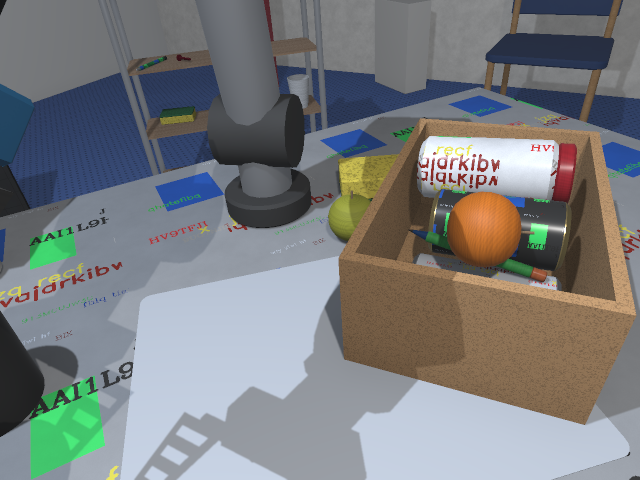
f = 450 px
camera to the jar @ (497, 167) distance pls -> 445 mm.
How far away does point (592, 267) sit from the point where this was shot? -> 378 mm.
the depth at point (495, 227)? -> 361 mm.
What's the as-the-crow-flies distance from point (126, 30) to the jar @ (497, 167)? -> 4138 mm.
